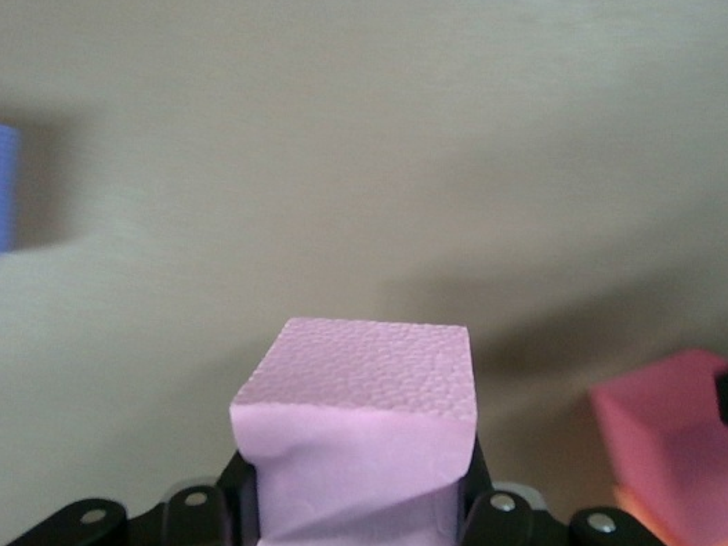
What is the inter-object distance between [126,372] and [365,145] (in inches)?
6.28

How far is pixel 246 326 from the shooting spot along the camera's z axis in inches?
10.43

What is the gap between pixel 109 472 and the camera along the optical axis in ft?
0.904

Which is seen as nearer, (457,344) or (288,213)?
(457,344)

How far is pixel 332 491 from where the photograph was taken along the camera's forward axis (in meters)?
0.126

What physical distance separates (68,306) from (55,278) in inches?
0.55

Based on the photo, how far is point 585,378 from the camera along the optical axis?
0.271 metres

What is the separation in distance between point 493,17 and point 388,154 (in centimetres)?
7.9

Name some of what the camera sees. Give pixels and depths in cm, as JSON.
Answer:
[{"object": "pink block", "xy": [361, 460], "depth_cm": 12.4}]

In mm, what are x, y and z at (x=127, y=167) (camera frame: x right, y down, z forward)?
(-108, -48, 251)

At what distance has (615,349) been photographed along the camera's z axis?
0.269m

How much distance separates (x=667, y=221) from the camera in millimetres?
259

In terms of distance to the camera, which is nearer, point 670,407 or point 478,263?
point 670,407

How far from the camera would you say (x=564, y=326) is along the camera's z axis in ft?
0.875

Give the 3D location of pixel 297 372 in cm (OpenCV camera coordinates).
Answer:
(-1.7, 2.6, 13.9)

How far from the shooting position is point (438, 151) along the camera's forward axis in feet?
0.827

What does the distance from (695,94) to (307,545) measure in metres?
0.261
